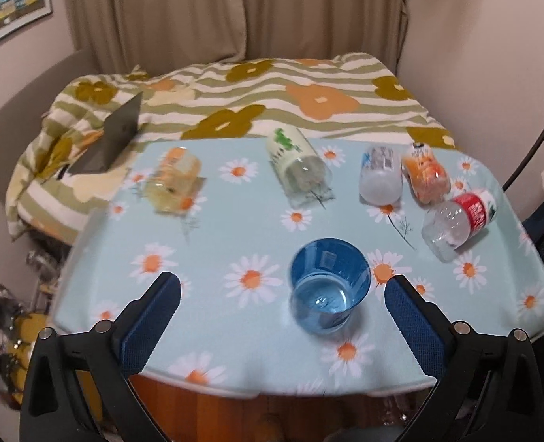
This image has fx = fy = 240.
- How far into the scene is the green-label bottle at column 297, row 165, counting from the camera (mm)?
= 299
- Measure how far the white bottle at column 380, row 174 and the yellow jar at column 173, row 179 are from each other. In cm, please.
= 27.0
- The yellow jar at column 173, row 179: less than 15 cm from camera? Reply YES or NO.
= NO
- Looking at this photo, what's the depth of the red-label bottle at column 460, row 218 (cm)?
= 23.8
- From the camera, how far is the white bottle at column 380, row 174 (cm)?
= 28.3
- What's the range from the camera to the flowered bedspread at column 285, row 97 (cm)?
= 82.3
